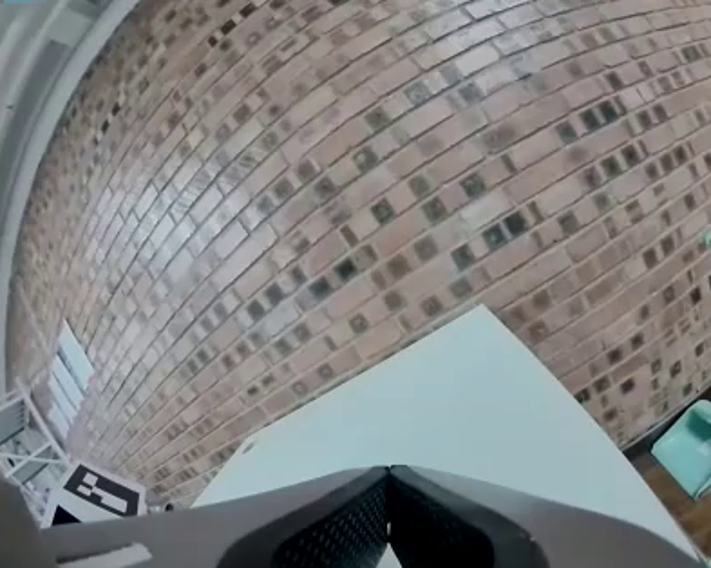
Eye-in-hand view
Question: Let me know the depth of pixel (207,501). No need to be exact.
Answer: about 47 centimetres

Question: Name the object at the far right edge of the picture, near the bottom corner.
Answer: A mint-green chair or seat

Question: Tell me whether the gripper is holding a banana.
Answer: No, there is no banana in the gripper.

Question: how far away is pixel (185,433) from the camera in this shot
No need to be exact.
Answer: about 84 centimetres

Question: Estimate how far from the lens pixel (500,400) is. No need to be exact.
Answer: about 24 centimetres

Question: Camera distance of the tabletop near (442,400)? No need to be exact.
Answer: about 32 centimetres

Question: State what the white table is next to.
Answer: The white table is next to a brick wall.

